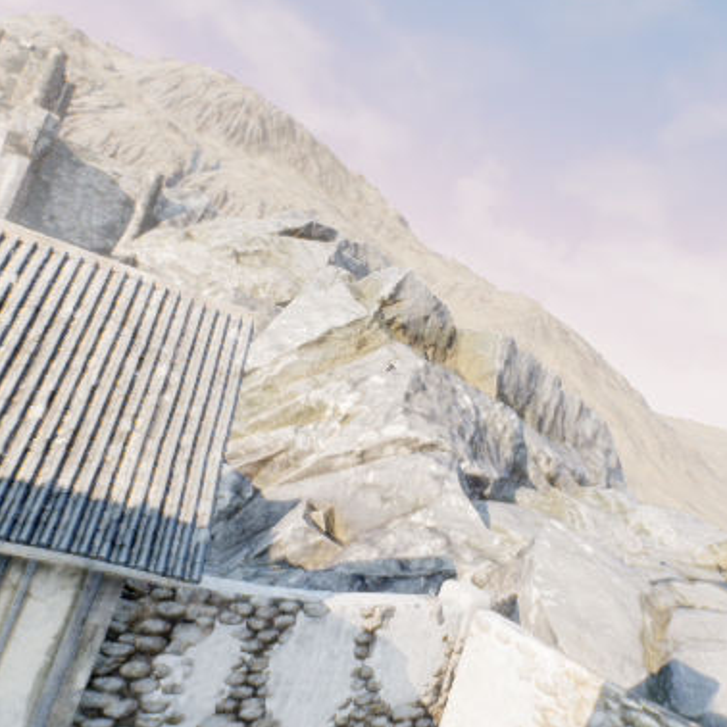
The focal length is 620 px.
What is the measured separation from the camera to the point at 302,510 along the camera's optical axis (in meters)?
17.3

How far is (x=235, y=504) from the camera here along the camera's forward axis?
18.9 m

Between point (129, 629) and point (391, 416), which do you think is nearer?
point (129, 629)

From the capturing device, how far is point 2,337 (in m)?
7.38

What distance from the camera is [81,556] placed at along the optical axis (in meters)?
6.58

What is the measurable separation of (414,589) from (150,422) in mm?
8138

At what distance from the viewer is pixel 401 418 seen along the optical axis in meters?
20.3

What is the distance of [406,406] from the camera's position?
21548mm

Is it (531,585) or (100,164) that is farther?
(100,164)

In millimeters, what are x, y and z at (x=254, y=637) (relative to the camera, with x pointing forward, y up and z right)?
(8485, -3561, -1393)

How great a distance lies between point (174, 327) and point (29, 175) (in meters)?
34.6

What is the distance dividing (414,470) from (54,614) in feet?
40.0

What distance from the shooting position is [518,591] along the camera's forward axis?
13207 mm

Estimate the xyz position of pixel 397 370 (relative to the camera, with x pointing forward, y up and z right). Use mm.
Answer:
(23278, -207, 1329)

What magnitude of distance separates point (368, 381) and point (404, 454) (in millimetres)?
4780

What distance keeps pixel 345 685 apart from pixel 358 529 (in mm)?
7600

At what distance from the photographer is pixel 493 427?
84.5ft

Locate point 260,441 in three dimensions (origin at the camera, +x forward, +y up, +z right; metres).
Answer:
(21.69, -2.62, -3.47)

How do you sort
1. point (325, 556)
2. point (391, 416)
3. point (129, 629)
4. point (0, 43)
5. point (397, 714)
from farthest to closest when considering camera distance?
1. point (0, 43)
2. point (391, 416)
3. point (325, 556)
4. point (397, 714)
5. point (129, 629)

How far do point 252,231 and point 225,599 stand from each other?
34.3m

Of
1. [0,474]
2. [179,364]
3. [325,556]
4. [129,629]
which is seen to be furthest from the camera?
[325,556]

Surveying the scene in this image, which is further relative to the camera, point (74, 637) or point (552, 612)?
point (552, 612)

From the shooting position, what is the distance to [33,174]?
1472 inches
